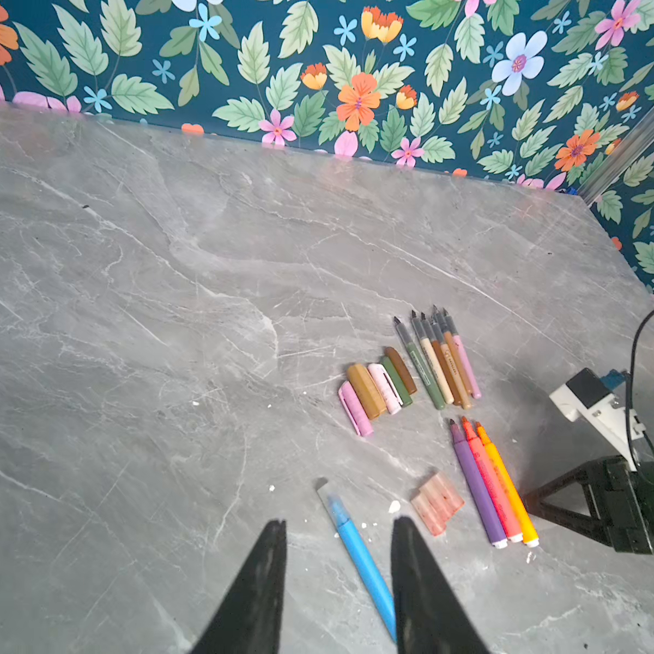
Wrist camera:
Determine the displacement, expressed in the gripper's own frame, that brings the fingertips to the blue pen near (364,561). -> 22 mm to the right, 216 mm down, 135 mm forward
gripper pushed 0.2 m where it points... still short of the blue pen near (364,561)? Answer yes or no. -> No
